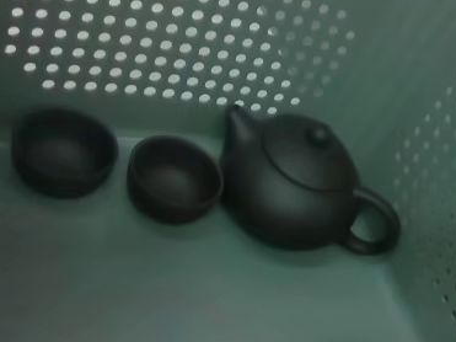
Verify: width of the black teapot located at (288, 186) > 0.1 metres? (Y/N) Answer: N.
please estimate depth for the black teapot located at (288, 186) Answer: Around 369 millimetres.
